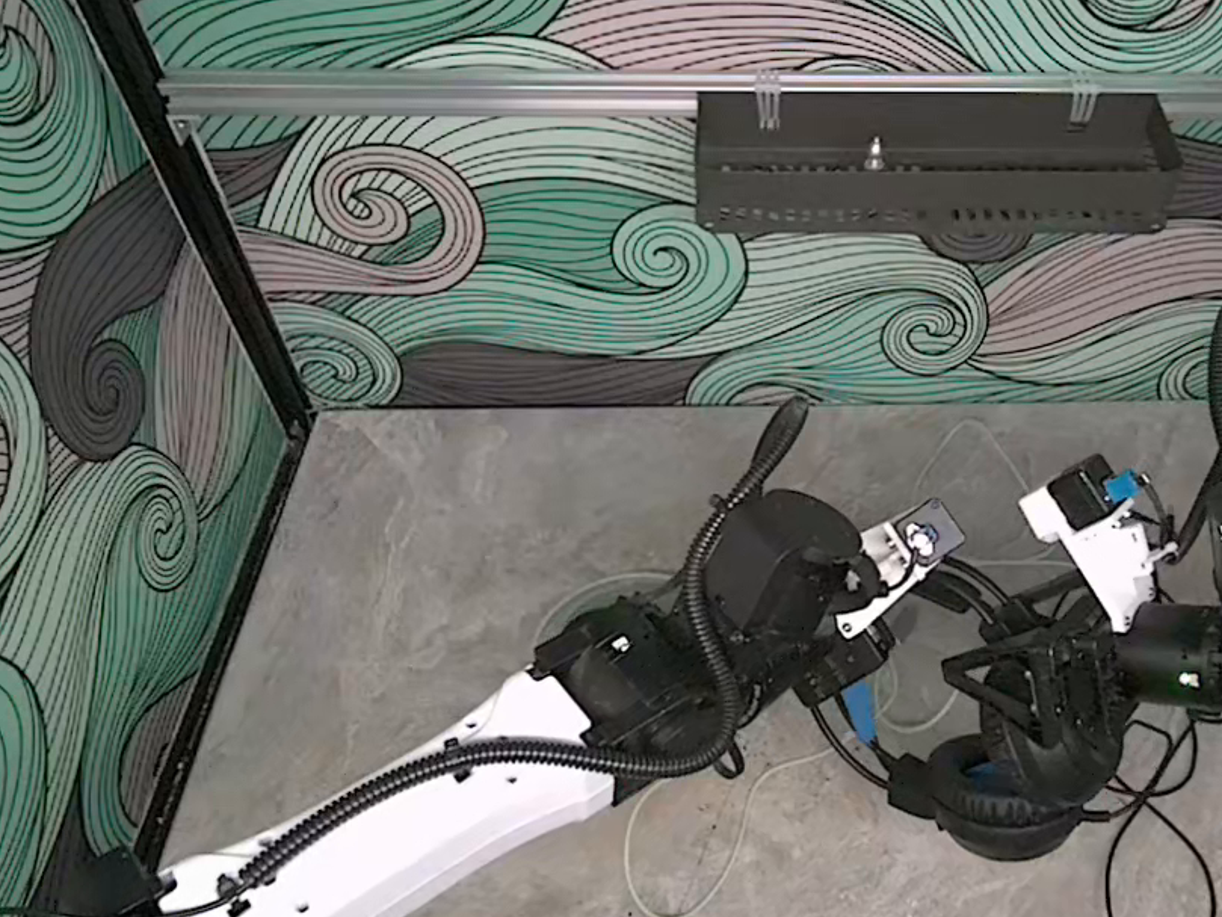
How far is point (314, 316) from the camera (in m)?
1.20
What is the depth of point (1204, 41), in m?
0.97
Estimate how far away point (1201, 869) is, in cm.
90.3
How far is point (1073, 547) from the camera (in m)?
0.61
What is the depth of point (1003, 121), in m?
0.98
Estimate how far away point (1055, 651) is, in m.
0.59
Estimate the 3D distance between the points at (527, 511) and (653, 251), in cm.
30.4
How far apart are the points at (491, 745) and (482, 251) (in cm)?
77.3
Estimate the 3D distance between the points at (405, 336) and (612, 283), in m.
0.24
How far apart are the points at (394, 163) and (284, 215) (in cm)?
13.7
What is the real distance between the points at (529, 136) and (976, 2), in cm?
42.3
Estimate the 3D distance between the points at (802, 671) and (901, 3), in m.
0.63
